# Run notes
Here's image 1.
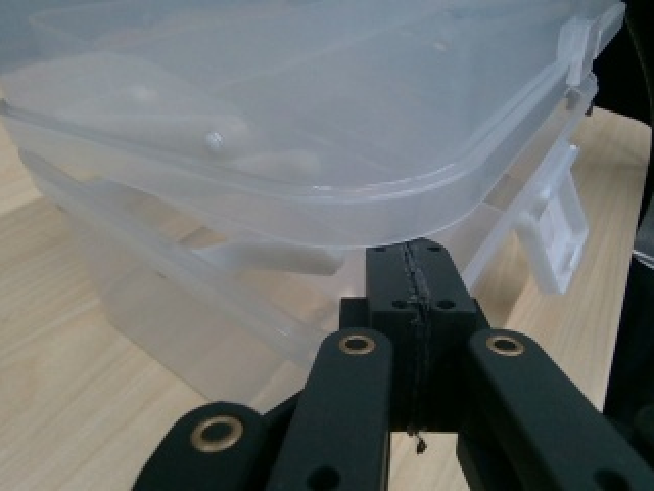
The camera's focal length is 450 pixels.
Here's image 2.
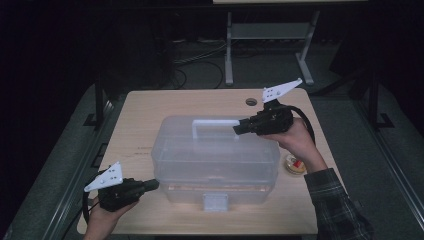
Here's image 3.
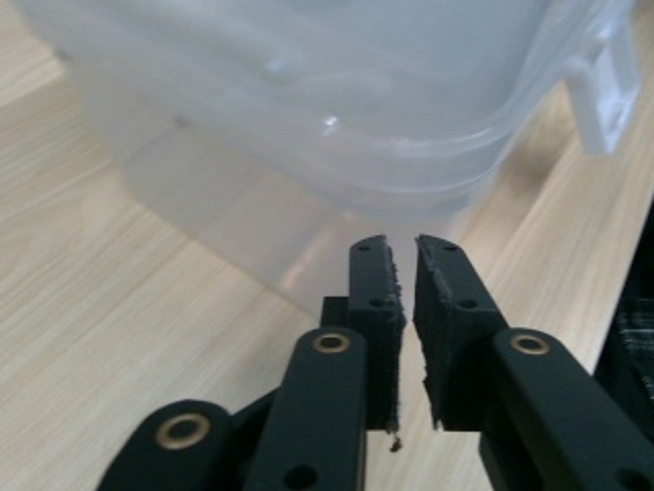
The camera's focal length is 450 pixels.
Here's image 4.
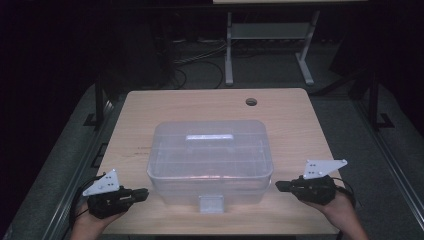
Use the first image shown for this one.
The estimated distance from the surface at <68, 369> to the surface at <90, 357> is one centimetre.
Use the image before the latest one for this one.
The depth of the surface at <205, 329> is twenty centimetres.
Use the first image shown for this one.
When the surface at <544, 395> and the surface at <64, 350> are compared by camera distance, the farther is the surface at <64, 350>.
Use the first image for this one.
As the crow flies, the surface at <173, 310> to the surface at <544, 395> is seventeen centimetres.
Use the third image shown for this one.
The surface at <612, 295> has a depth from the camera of twenty-one centimetres.
